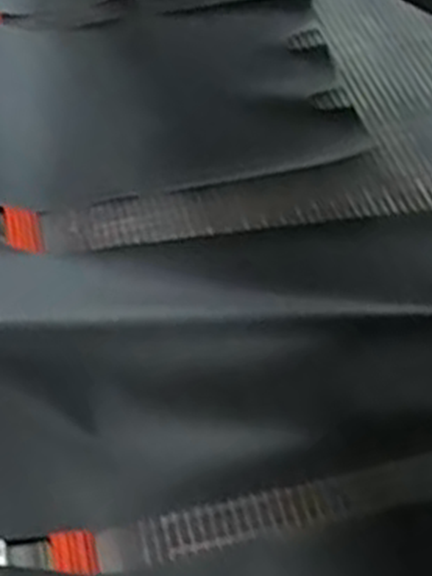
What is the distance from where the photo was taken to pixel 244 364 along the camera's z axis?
0.834 meters

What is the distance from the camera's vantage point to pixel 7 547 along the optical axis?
74.2 cm

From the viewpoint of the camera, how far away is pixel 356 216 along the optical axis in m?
1.033

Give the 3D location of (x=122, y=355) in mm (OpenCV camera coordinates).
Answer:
(-86, 62, 849)

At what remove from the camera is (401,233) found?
3.291ft

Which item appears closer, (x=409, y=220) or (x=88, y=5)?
(x=409, y=220)

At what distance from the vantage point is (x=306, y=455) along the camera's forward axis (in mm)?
805

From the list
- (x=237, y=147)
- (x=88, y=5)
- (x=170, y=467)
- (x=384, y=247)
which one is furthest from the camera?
(x=88, y=5)

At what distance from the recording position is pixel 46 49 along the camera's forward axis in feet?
4.122

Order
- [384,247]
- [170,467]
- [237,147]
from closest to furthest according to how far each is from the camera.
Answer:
1. [170,467]
2. [384,247]
3. [237,147]

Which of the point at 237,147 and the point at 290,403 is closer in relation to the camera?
the point at 290,403

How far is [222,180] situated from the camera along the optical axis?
3.531ft

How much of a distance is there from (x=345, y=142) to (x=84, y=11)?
47.9cm

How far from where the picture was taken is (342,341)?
835mm

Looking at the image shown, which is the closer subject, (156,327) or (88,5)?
(156,327)

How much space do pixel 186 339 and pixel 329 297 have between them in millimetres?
148

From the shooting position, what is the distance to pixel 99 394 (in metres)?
0.834

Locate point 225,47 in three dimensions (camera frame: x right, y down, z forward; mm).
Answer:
(11, -314, 1229)

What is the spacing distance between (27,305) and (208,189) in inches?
11.14

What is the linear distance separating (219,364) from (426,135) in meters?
0.448

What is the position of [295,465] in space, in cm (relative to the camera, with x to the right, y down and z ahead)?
(6.8, 15.4, 80.4)

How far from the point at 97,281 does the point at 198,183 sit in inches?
8.07

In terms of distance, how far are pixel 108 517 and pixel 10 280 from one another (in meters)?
0.276
